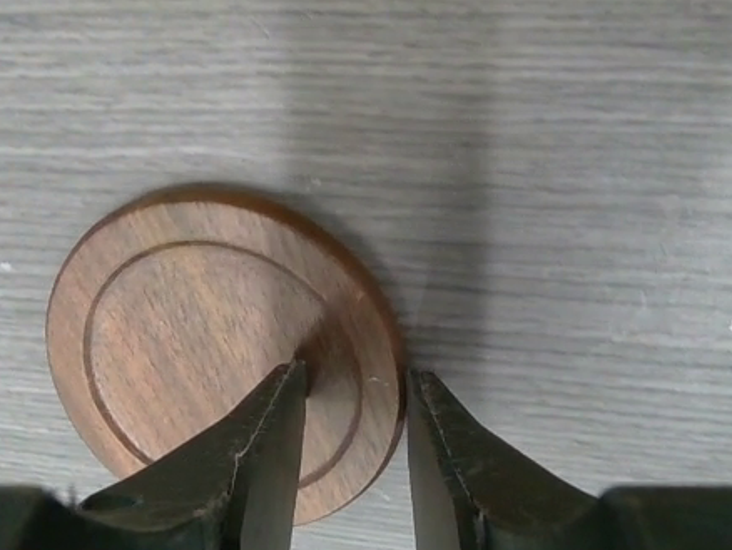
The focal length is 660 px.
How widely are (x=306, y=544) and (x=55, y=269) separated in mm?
97

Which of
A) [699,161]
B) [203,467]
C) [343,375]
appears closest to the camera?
[203,467]

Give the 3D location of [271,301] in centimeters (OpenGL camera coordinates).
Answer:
(-2.1, -0.6, -14.7)

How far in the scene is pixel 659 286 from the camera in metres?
0.135

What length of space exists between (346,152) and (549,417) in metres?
0.075

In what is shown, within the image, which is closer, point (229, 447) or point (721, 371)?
point (229, 447)

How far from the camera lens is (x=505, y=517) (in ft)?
0.224

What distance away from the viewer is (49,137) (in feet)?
0.488

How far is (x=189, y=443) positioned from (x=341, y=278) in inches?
2.16

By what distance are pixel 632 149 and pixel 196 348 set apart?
0.104m

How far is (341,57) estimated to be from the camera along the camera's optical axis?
131mm

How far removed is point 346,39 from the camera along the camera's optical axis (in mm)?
130

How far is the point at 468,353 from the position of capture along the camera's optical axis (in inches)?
5.80

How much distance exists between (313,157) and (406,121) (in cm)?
2.1

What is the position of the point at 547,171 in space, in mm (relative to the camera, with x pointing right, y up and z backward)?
(36, 20, -131)

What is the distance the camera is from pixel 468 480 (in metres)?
0.083

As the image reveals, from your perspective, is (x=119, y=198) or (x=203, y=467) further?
(x=119, y=198)

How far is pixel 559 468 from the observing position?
6.01 inches

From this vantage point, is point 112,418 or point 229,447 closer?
point 229,447

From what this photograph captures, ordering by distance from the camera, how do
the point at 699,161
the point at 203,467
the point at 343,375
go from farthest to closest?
the point at 343,375 → the point at 699,161 → the point at 203,467

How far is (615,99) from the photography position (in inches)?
4.91

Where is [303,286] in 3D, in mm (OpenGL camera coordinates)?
(-14, -3, -144)

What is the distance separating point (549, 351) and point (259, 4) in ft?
0.309
